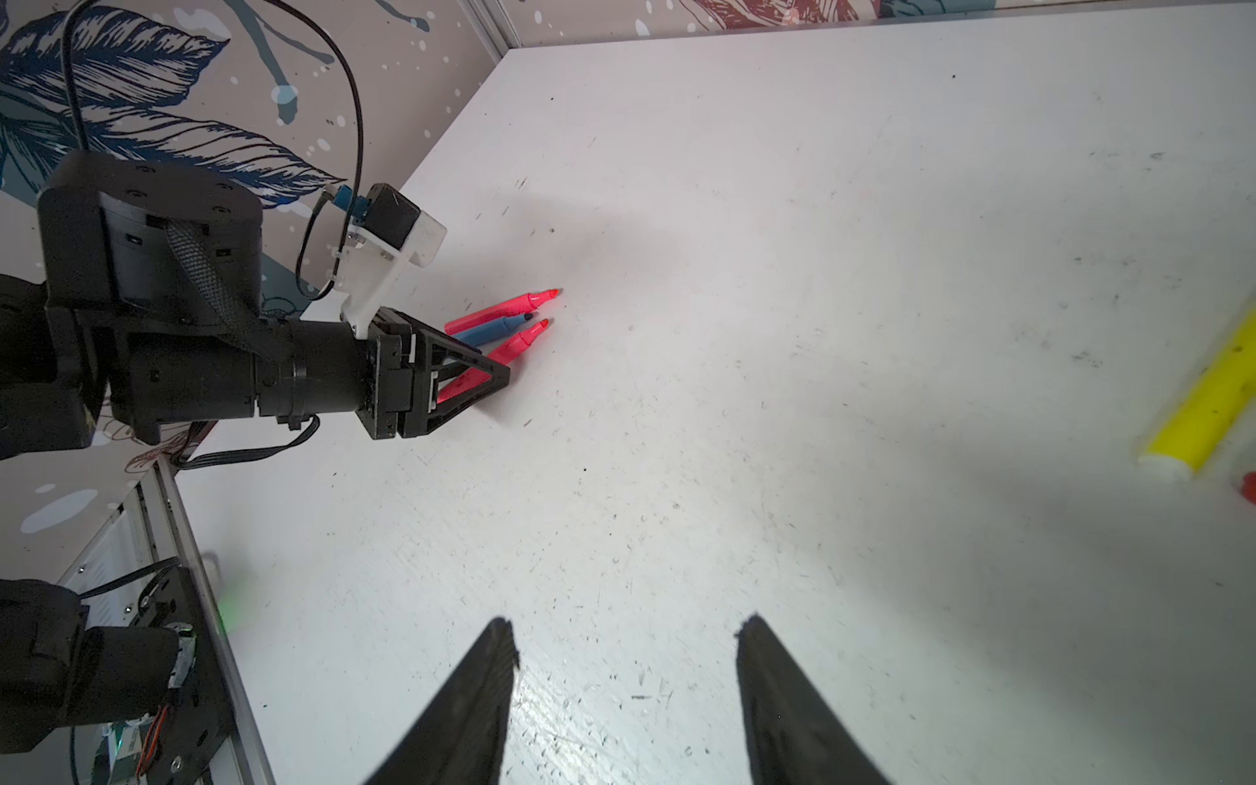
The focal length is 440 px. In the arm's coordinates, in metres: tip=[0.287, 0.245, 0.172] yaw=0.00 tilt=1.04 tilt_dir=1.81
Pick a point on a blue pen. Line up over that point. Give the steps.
Blue pen: pixel (499, 328)
Spot straight below the gripper: (743, 650)
Offset right in the image ≈ -0.177 m
Offset up in the image ≈ 0.233 m
Image right, in the arm's axes = (cos(yaw), sin(yaw)) = (cos(0.00), sin(0.00)) = (1.000, 0.000)
Image up, in the arm's axes = (-sin(yaw), cos(yaw)) = (0.000, 1.000)
Move = offset right · image right + offset up · image up = -0.177 · (1.000, 0.000) + 0.233 · (0.000, 1.000) = (-0.177, 0.233) m
Target = tip + move = (0.287, 0.245) + (-0.177, 0.233) = (0.110, 0.478) m
Length of the move = √((-0.177)² + 0.233²) = 0.293 m
Lined up to begin with (within 0.02 m)? 0.293 ≥ 0.02, so no
